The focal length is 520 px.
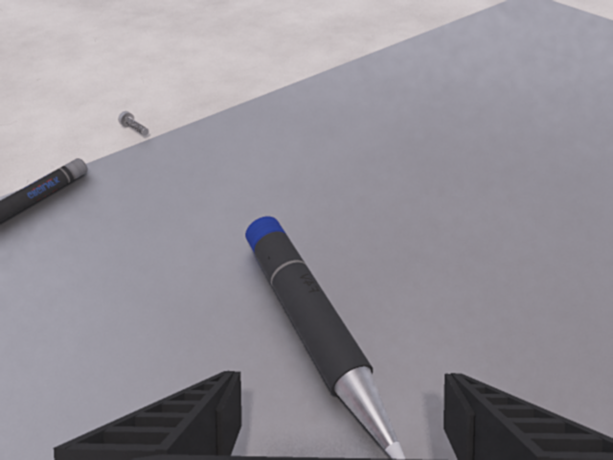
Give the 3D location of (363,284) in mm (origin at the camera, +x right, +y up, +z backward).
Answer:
(25, -24, -226)

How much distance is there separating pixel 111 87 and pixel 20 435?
0.250 meters

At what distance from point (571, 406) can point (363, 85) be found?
0.780 ft

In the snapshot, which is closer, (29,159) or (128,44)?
(29,159)

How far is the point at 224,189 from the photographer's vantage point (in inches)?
10.81

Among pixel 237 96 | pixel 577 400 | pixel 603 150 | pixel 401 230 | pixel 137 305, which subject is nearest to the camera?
pixel 577 400

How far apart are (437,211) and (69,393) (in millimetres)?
181

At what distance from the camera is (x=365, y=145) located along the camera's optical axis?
30.1cm

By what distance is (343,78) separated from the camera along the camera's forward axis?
359 mm

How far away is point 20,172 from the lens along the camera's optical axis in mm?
292

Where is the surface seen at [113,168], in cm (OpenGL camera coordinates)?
(-10.8, 3.4, -29.0)

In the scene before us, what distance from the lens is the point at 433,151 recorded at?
295 mm

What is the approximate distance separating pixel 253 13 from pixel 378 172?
243mm

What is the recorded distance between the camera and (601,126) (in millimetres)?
310

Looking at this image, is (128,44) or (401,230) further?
(128,44)

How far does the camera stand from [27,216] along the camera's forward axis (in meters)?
0.262

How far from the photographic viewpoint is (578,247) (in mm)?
240
